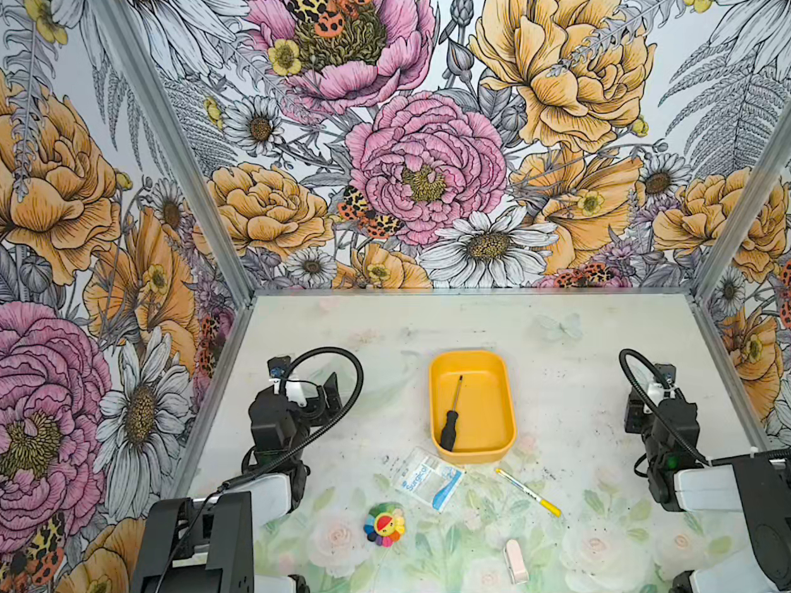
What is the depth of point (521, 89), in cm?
89.9
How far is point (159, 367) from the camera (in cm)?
92.4
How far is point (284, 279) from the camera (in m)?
1.25
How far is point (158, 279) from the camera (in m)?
0.92
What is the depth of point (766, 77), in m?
0.88
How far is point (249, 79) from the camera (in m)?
0.88
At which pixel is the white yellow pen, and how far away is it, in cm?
(548, 505), 88.6 cm
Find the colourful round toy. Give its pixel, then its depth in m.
(385, 524), 0.849 m
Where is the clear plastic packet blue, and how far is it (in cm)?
(428, 479), 91.4 cm
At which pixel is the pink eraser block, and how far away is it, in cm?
(519, 569), 79.1 cm
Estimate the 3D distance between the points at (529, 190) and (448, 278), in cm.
31.4
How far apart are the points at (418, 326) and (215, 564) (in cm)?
77.7
